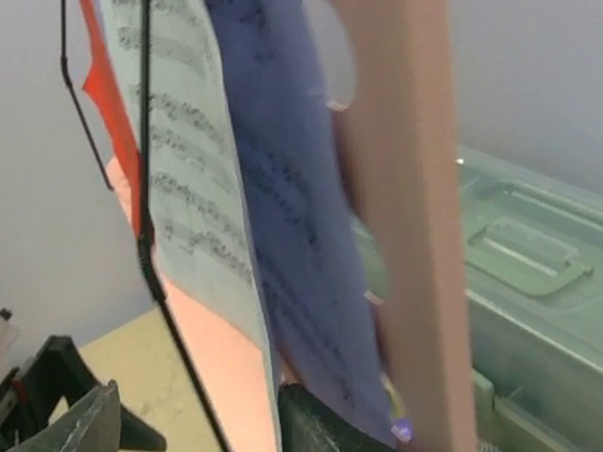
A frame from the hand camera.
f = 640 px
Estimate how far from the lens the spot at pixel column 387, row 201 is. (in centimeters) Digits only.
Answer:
11
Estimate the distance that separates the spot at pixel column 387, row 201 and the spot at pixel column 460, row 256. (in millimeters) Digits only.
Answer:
14
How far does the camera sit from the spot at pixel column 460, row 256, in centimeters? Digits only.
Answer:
10
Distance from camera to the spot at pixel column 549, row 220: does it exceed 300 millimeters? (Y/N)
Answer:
Y.
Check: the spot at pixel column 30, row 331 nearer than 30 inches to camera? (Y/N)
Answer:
N.
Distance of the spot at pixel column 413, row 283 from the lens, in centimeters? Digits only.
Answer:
11
